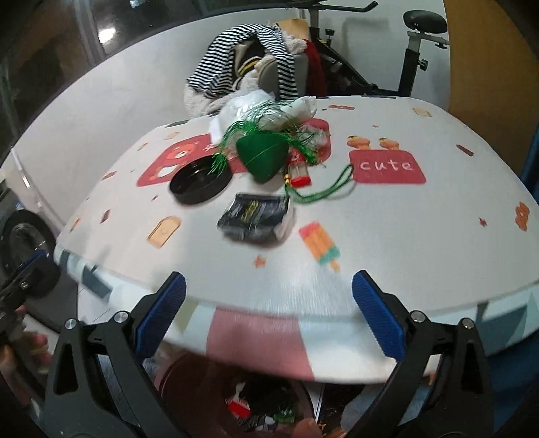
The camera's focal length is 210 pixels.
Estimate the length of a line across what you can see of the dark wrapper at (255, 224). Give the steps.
Actual size: about 5.2 cm
Opposite edges: (255, 193), (255, 244)
Apparent size = 244 - 193 = 51 px
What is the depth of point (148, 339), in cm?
6.0
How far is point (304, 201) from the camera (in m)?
0.210
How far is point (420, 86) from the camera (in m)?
0.708
